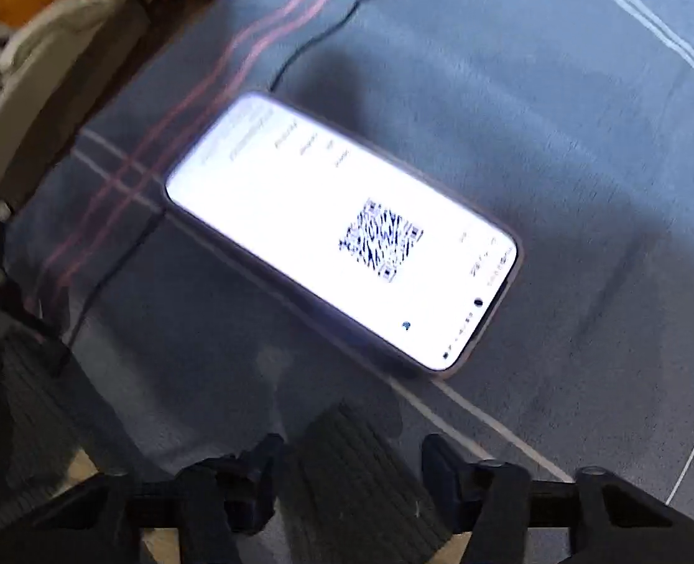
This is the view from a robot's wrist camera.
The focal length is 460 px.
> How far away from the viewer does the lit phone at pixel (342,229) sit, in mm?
~200 millimeters
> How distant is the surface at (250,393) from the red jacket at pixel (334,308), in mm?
no red jacket in this image
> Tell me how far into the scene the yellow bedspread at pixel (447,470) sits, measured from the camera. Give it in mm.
not visible
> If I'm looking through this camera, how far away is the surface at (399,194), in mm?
~205 millimeters
